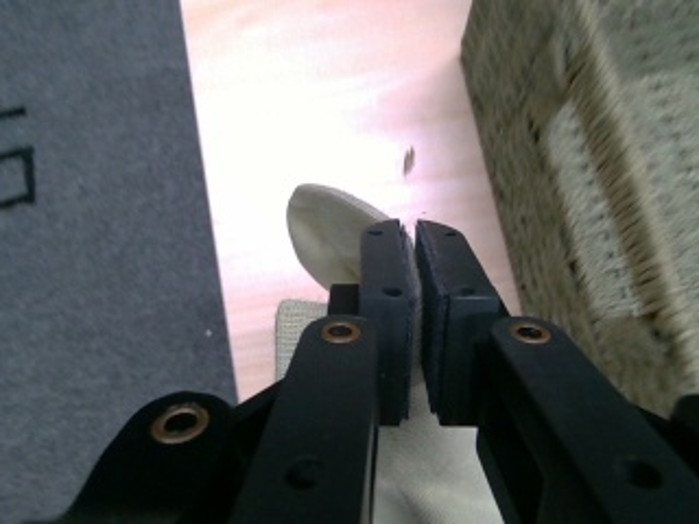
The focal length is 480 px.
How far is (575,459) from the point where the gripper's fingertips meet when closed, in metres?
0.06

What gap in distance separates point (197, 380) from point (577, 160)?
0.82m

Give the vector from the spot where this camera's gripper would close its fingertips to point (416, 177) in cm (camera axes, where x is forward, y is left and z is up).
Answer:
(14.7, -2.1, 4.8)

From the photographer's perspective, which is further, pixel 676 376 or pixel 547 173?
pixel 547 173

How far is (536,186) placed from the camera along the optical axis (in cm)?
20.1

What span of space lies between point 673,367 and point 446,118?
0.18 meters

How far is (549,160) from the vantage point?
0.605 feet

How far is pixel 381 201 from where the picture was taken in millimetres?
257

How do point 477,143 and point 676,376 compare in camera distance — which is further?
point 477,143

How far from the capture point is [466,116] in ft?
0.87

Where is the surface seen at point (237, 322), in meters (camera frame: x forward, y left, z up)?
(0.248, 0.058, -0.031)

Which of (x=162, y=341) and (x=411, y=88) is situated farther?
(x=162, y=341)

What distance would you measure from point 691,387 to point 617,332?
0.04 m

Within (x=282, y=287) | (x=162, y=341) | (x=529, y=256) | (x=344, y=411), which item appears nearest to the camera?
(x=344, y=411)

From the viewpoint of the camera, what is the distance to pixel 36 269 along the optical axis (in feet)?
3.03

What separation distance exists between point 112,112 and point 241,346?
91.6 cm

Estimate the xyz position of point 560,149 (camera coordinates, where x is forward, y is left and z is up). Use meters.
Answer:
(0.174, -0.079, 0.042)

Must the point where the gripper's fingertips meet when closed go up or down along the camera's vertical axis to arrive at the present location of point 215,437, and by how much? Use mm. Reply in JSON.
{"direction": "down", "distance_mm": 20}

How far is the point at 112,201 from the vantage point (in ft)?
3.09

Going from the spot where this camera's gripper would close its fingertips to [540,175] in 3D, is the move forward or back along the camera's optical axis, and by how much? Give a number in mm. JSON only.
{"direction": "forward", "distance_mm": 83}

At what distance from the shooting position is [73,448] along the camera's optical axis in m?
0.85

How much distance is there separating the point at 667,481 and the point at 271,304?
21.3cm

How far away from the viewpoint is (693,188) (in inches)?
9.67

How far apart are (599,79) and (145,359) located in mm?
891

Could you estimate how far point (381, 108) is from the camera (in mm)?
267

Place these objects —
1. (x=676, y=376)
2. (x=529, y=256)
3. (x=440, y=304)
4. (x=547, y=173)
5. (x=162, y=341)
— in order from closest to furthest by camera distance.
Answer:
(x=440, y=304)
(x=676, y=376)
(x=547, y=173)
(x=529, y=256)
(x=162, y=341)

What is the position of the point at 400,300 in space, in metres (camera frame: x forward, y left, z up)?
(0.085, -0.009, -0.007)
